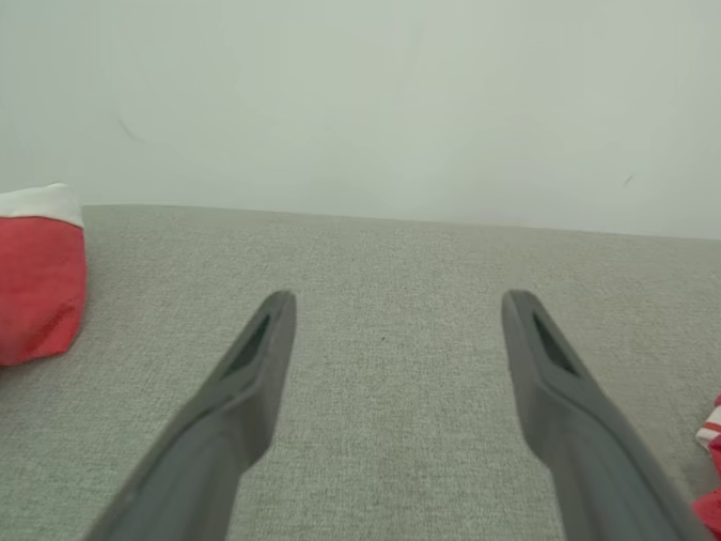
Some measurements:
camera distance: pixel x=11, y=97 less than pixel x=342, y=360?
a. No b. Yes
-> a
depth of pixel x=173, y=156
a. 58.5 centimetres b. 39.0 centimetres
-> a
distance from camera to pixel x=715, y=371?
a. 118.8 centimetres b. 26.6 centimetres c. 56.3 centimetres
-> b
Compared with pixel x=89, y=184, is pixel x=648, y=516 closer to the camera?
a. Yes b. No
-> a
Can you tell how far pixel x=700, y=88 is from the camera?
a. 24.7 centimetres b. 11.7 centimetres c. 52.1 centimetres
-> c
